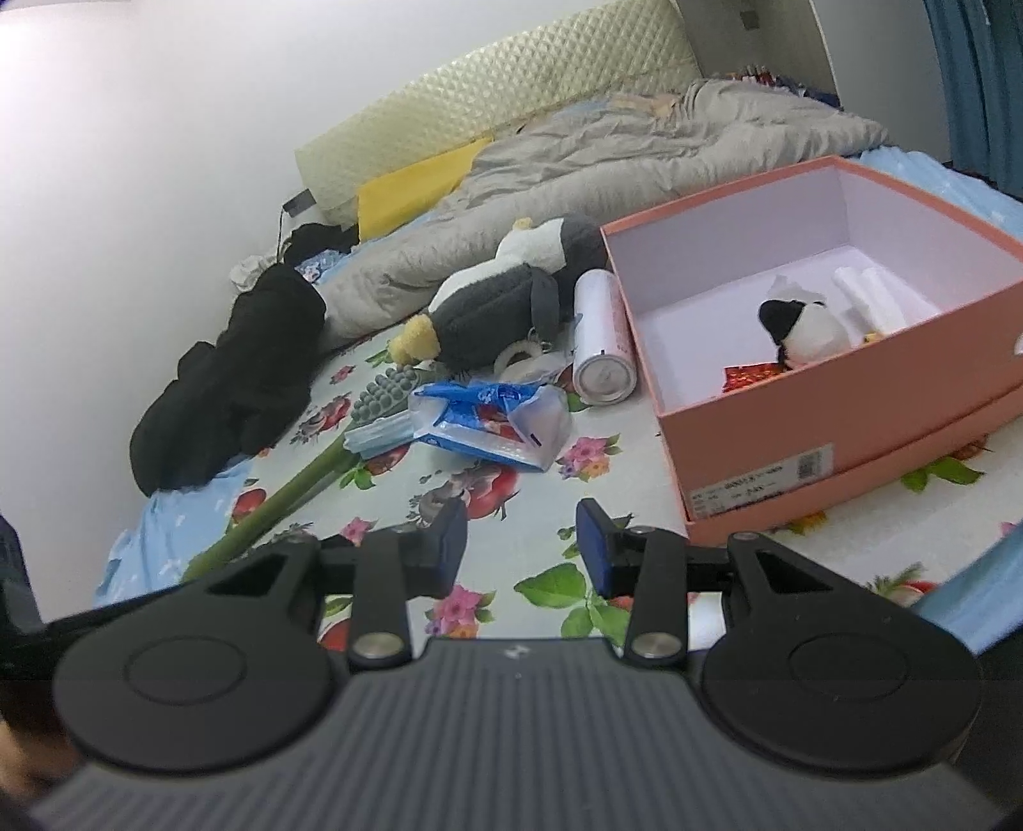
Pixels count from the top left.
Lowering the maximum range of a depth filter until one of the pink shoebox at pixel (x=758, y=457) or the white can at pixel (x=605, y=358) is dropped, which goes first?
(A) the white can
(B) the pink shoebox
(A)
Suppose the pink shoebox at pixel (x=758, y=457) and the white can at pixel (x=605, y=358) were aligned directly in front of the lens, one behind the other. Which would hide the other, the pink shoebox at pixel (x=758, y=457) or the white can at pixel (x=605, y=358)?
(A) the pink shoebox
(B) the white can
(A)
